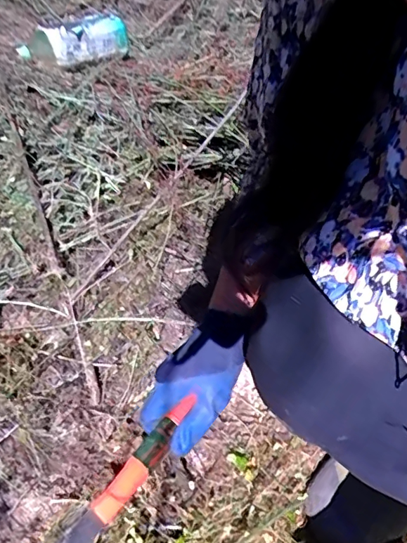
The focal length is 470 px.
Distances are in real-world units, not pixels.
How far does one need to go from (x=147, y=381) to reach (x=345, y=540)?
11.20 inches

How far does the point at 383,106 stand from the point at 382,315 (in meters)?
0.105

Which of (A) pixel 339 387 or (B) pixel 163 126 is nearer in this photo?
(A) pixel 339 387

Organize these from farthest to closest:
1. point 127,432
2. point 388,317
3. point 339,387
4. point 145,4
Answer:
point 145,4 > point 127,432 > point 339,387 > point 388,317

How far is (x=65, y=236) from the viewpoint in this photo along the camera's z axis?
2.160 feet

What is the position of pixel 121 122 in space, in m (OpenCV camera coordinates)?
(-0.130, -0.236, 0.758)

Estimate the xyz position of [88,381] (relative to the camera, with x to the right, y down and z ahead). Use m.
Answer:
(-0.140, 0.135, 0.575)

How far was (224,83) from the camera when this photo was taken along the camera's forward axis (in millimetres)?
703

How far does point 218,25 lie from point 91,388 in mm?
923

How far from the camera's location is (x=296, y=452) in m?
0.556

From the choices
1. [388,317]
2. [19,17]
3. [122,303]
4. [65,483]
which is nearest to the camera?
[388,317]

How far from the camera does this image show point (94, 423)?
21.40 inches

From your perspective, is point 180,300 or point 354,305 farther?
point 180,300

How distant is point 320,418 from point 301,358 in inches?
1.56

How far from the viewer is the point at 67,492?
47.8cm

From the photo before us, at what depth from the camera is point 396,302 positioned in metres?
0.253

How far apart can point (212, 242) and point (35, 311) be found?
0.892 ft

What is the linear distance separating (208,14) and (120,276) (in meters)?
0.782

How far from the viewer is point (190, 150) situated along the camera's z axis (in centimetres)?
75.2

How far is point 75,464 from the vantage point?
50.4 centimetres

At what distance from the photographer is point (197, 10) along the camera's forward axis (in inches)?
44.60

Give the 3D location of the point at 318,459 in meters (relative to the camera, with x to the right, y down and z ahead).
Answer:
(0.136, 0.221, 0.556)

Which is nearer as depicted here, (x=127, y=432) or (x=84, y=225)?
(x=127, y=432)
